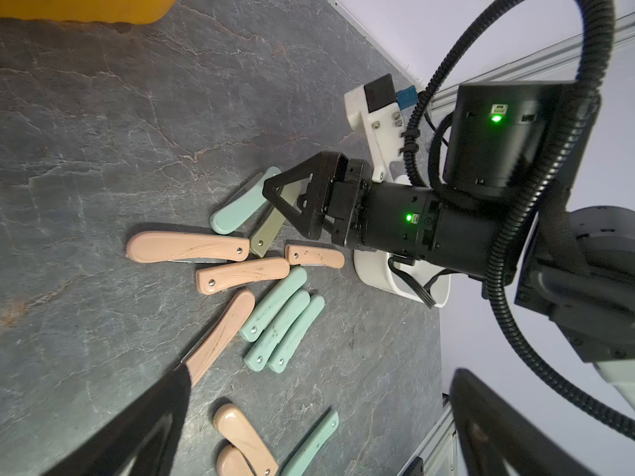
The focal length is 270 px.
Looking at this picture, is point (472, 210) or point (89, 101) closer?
point (472, 210)

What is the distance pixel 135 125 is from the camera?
0.659ft

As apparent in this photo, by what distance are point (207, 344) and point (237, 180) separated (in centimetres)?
14.4

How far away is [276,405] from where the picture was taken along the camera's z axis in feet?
0.945

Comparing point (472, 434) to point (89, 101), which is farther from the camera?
point (89, 101)

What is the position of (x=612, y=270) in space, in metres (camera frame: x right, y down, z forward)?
(0.130, 0.013, 0.121)

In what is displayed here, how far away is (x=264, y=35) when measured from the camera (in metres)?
0.294

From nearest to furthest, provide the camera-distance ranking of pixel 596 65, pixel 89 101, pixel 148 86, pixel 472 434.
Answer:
pixel 472 434, pixel 596 65, pixel 89 101, pixel 148 86

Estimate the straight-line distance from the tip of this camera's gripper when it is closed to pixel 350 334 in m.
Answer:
0.307

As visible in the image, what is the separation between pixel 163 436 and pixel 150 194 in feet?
0.570

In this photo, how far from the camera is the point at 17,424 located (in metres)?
0.153

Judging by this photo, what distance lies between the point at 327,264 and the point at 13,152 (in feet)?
0.933

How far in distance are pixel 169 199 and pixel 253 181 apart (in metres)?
0.084

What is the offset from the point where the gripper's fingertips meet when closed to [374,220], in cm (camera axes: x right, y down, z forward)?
(4.4, -6.1, 10.0)

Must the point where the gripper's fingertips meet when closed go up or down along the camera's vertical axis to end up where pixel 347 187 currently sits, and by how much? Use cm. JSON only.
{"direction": "up", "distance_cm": 8.4}

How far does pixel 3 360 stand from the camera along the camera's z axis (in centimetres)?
15.0

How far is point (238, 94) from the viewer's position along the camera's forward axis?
0.267 meters

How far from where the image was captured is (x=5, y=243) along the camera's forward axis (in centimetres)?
15.1

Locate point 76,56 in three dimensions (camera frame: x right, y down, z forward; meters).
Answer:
(-0.165, -0.116, 0.177)

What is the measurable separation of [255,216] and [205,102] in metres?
0.109

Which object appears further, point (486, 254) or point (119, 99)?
point (119, 99)

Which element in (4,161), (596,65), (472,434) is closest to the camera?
(472,434)

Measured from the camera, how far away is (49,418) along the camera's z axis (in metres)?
0.163

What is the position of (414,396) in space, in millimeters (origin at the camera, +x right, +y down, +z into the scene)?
(190, 290, 532)

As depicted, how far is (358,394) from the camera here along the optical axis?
1.302ft

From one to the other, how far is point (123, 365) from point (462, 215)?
0.819 ft

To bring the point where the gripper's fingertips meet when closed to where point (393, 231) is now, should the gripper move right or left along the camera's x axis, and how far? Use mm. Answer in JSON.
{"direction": "right", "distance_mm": 55}
